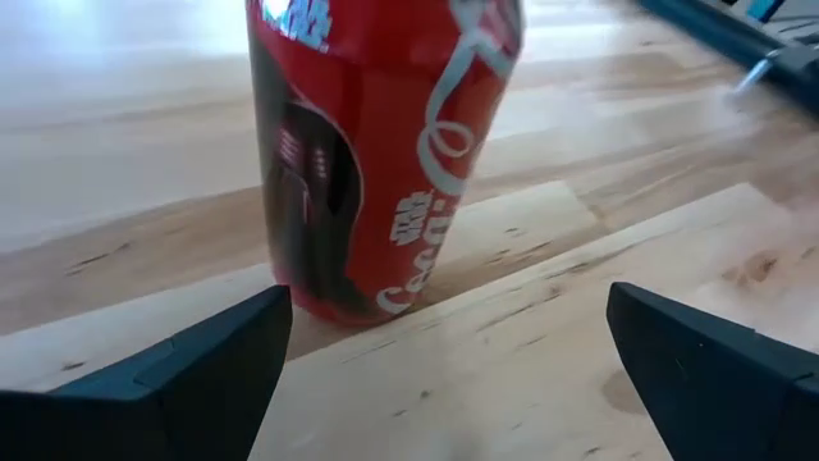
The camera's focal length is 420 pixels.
Question: Which way must you shift to be aligned with the red canned beverage: left or right?
(a) right
(b) left
Answer: b

